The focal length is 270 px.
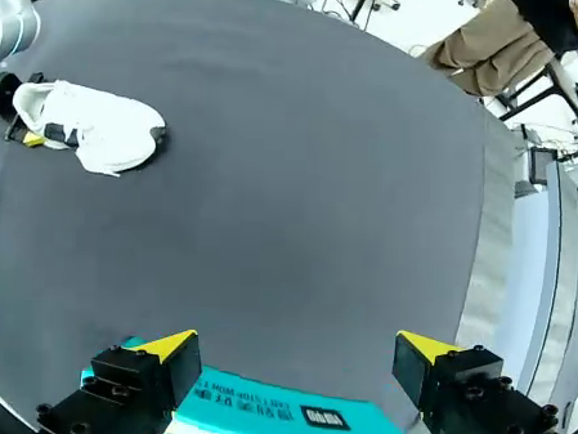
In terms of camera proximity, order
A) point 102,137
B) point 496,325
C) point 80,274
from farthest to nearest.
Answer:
point 496,325 → point 80,274 → point 102,137

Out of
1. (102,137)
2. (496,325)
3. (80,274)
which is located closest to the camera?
(102,137)

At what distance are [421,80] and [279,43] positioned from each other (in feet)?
0.958

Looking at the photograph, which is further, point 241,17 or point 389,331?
point 241,17

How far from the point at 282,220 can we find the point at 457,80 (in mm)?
1482

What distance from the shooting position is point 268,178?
372 mm

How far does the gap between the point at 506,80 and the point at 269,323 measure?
58.02 inches

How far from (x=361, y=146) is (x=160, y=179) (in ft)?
0.991

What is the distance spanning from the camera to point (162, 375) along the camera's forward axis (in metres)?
0.075

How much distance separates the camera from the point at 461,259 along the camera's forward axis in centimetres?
40.6

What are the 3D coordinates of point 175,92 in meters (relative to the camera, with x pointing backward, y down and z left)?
(-0.372, -0.199, 0.179)

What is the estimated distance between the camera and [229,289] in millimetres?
338

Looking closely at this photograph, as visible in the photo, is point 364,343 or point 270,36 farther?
point 270,36

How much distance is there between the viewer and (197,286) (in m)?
0.331

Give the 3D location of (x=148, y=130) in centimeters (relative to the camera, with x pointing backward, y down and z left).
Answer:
(-30.2, -11.2, 17.9)

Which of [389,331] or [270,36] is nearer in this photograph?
[389,331]

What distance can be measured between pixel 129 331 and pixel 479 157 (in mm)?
693

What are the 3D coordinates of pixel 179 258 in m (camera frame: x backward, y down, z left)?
(-0.334, 0.052, 0.144)

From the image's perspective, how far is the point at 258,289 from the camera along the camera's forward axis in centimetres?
34.4

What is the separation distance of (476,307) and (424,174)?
26.8 cm

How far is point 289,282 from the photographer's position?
35.2 cm

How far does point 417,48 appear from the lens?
1491 millimetres

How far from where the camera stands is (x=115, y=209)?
1.079 feet
